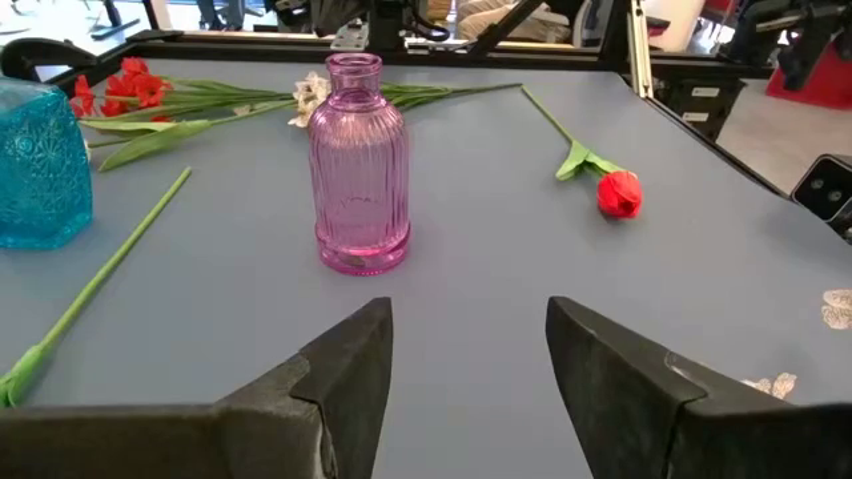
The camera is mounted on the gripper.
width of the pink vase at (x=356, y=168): 59 millimeters
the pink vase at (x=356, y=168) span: 134 millimeters
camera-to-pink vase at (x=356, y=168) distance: 247 millimeters
